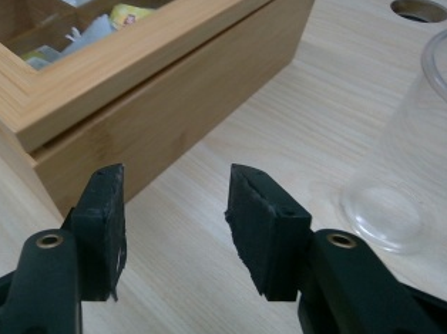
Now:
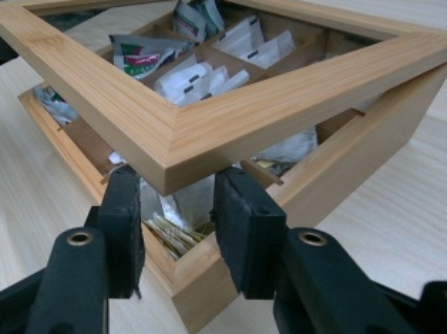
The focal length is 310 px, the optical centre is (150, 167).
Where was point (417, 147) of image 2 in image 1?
[298, 65]
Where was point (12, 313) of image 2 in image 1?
on the gripper
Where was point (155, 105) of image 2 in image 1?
moved
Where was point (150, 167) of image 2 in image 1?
moved
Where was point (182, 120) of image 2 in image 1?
moved
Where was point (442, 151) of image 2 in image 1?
[316, 68]
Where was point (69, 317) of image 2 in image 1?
on the gripper
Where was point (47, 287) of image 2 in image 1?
on the gripper
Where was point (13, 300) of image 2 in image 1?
on the gripper
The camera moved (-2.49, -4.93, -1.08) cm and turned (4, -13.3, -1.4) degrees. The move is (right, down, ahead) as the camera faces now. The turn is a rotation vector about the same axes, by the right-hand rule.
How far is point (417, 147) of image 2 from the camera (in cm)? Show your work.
Same point in image 1: (298, 65)
Lens distortion: small
With the camera's turn undone = (298, 65) rotated by (-4, 13.3, 1.4) degrees = (397, 80)
Shift in y = 80 - 147 = -67 px
Pixels from centre = 80 - 167 = -87 px
Depth = (focal length * move down - pixels from centre * move ahead) / shift = (310 * (-4.93) - (-87) * (-1.08)) / (-67) = (-1528.3 - 93.96) / (-67) = -1622.26 / (-67) = 24.2 cm
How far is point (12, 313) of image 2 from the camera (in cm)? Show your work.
Same point in image 1: it moves with the camera, so can't triangulate
Depth: about 6.1 cm
